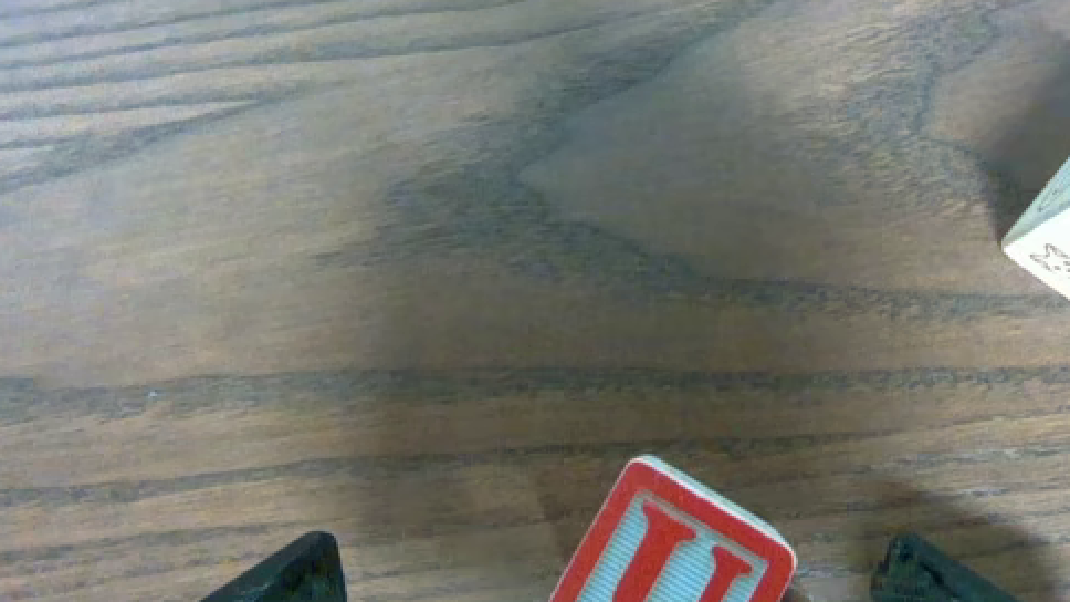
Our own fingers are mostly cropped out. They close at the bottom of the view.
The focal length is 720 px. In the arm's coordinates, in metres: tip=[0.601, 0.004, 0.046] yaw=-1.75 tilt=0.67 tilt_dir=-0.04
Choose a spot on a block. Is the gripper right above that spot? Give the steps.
Block: pixel (679, 572)
Spot straight below the gripper: (609, 560)
Error right in the image ≈ 0.011 m
Error up in the image ≈ -0.002 m
Image right, in the arm's axes = (cos(yaw), sin(yaw)) = (cos(-1.75), sin(-1.75)) = (-0.178, -0.984)
Image up, in the arm's axes = (-sin(yaw), cos(yaw)) = (0.984, -0.178)
Move = error right × image right + error up × image up = 0.011 × (-0.178, -0.984) + (-0.002) × (0.984, -0.178) = (-0.004, -0.010) m
Target = tip + move = (0.601, 0.004) + (-0.004, -0.010) = (0.597, -0.006) m
Length of the move = √((-0.004)² + (-0.010)²) = 0.011 m
Lined up (within 0.02 m)? 0.011 < 0.02, so yes
